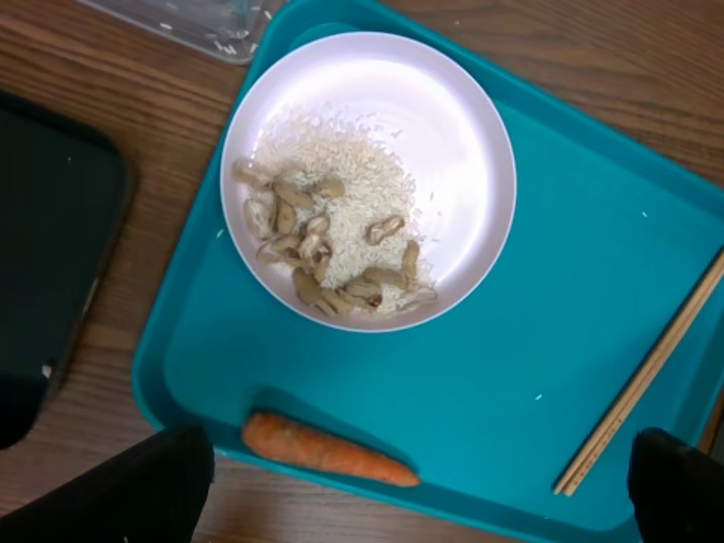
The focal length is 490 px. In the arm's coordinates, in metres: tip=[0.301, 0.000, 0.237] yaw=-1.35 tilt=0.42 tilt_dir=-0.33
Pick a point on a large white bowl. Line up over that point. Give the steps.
Large white bowl: at (368, 73)
Where the gripper would land: (341, 292)
Error right in the image ≈ 0.019 m
Error up in the image ≈ 0.139 m
Image right, in the arm's axes = (cos(yaw), sin(yaw)) = (cos(-1.35), sin(-1.35)) = (0.219, -0.976)
Image up, in the arm's axes = (-sin(yaw), cos(yaw)) = (0.976, 0.219)
Move = error right × image right + error up × image up = 0.019 × (0.219, -0.976) + 0.139 × (0.976, 0.219) = (0.140, 0.012) m
Goal = tip + move = (0.301, 0.000) + (0.140, 0.012) = (0.441, 0.012) m
Length of the move = √(0.140² + 0.012²) = 0.141 m
Already lined up (within 0.02 m)? 0.141 ≥ 0.02, so no
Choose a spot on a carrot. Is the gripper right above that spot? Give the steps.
Carrot: at (281, 439)
Where the gripper would land: (341, 292)
Error right in the image ≈ -0.039 m
Error up in the image ≈ -0.091 m
Image right, in the arm's axes = (cos(yaw), sin(yaw)) = (cos(-1.35), sin(-1.35)) = (0.219, -0.976)
Image up, in the arm's axes = (-sin(yaw), cos(yaw)) = (0.976, 0.219)
Move = error right × image right + error up × image up = -0.039 × (0.219, -0.976) + (-0.091) × (0.976, 0.219) = (-0.097, 0.018) m
Goal = tip + move = (0.301, 0.000) + (-0.097, 0.018) = (0.204, 0.018) m
Length of the move = √((-0.097)² + 0.018²) = 0.099 m
Lined up (within 0.02 m)? 0.099 ≥ 0.02, so no
